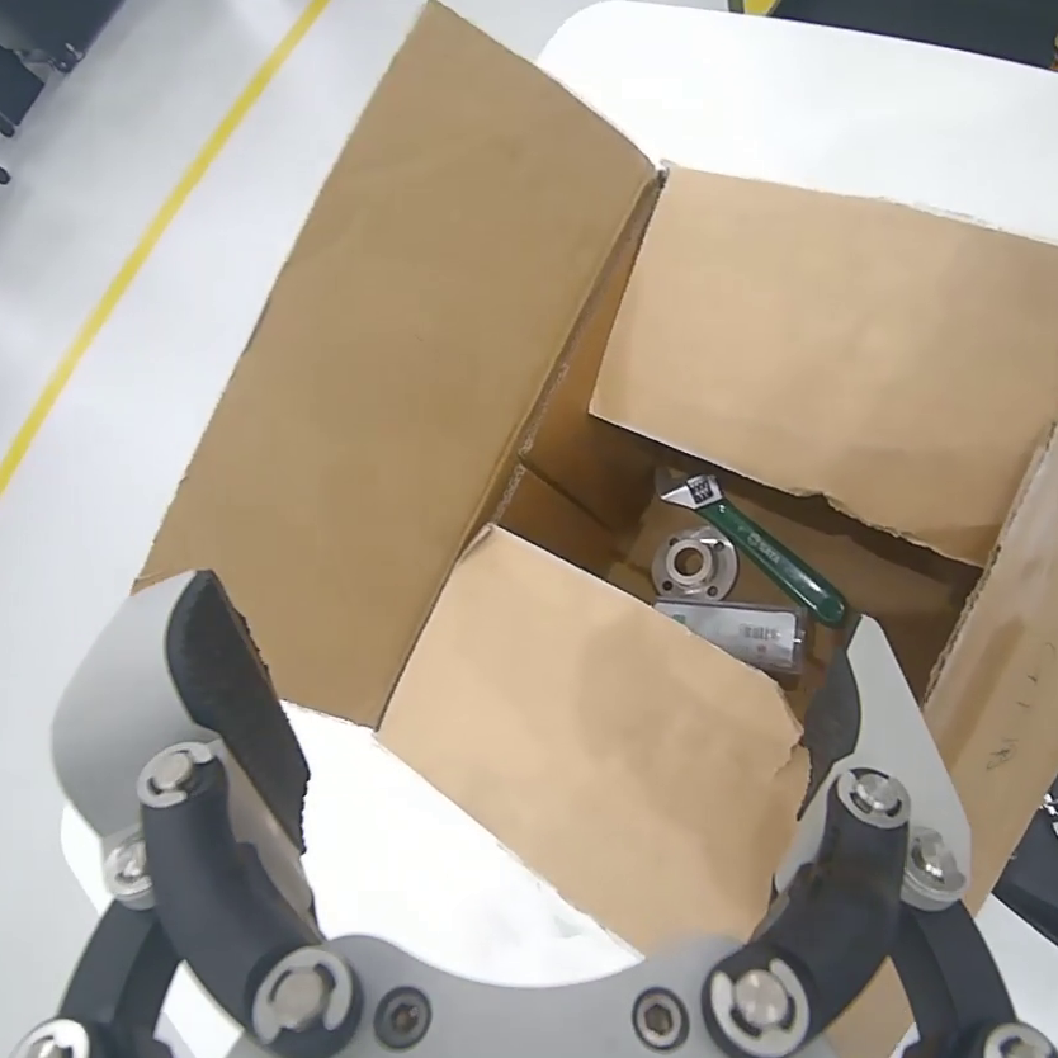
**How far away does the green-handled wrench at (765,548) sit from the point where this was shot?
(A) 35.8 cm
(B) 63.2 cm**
A

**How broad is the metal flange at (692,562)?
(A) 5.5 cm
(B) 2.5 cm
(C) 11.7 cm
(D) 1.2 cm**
A

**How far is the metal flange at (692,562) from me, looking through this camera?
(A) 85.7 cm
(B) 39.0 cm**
B

